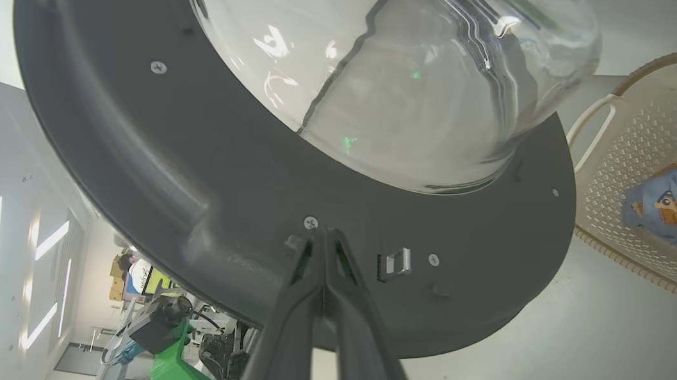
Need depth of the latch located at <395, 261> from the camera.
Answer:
approx. 14.2 cm
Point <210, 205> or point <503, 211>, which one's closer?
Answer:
point <210, 205>
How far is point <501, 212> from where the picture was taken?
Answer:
approx. 19.0 cm
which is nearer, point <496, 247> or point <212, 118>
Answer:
point <212, 118>
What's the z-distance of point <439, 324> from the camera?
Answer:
approx. 14.5 cm
